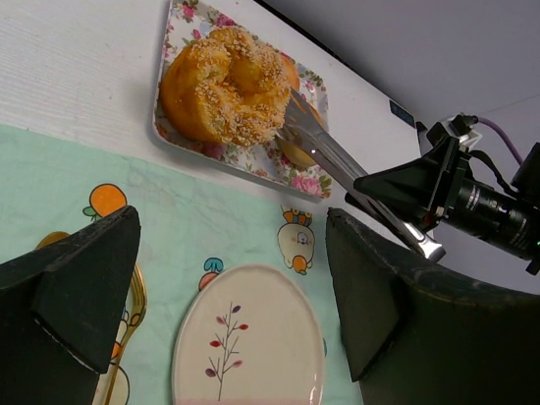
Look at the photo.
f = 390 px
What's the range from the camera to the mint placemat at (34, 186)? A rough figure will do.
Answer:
Approximately 32 cm.
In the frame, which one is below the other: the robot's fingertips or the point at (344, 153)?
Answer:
In the frame, the robot's fingertips are below the point at (344, 153).
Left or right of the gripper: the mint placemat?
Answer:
The mint placemat? left.
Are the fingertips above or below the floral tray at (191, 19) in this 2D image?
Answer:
The fingertips appear below the floral tray at (191, 19) in the 2D image.
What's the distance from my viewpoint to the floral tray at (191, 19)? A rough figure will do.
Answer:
Maybe 49 cm.
